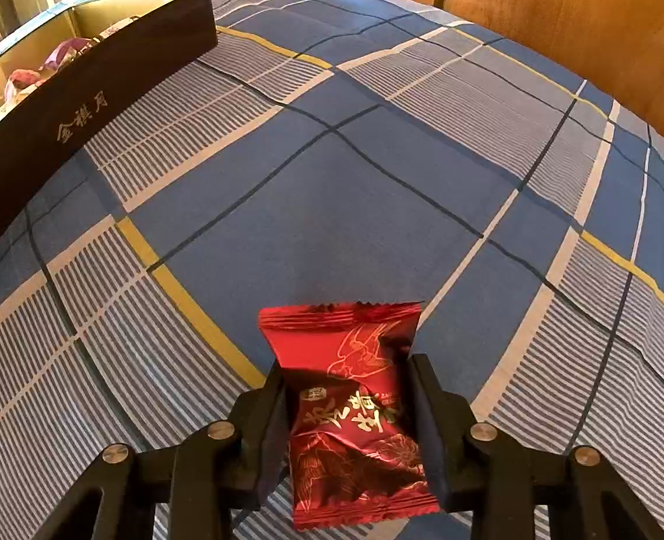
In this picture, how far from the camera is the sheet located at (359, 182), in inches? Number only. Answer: 6.5
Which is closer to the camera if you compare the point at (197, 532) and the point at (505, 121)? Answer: point at (197, 532)
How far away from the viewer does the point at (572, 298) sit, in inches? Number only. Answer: 5.4
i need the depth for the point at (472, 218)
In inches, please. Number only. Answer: 6.2
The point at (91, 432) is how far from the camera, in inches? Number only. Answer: 4.0
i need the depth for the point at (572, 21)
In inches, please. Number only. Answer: 9.3
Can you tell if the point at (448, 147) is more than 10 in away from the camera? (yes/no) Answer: No
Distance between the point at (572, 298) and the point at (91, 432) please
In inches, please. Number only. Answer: 8.2
